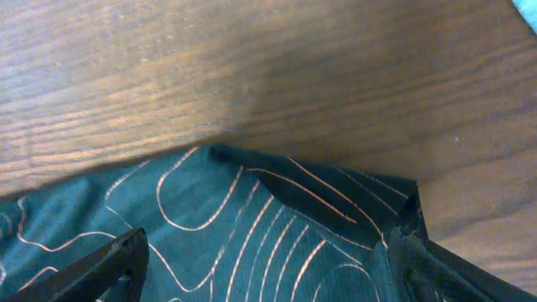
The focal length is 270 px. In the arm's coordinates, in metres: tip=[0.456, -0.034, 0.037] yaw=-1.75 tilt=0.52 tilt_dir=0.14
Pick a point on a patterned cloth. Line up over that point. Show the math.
Patterned cloth: pixel (273, 227)
Spot straight below the gripper: (282, 223)
Error right in the image ≈ -0.005 m
Error up in the image ≈ -0.002 m
Image right, in the arm's axes = (cos(yaw), sin(yaw)) = (cos(-1.75), sin(-1.75)) = (-0.178, -0.984)
Image up, in the arm's axes = (-sin(yaw), cos(yaw)) = (0.984, -0.178)
Move = error right · image right + error up · image up = -0.005 · (-0.178, -0.984) + (-0.002) · (0.984, -0.178) = (-0.001, 0.005) m
Goal = tip + move = (0.456, -0.034) + (-0.001, 0.005) = (0.455, -0.029) m
Length of the move = √((-0.001)² + 0.005²) = 0.005 m
Lined up to begin with (within 0.02 m)? 0.005 < 0.02, so yes
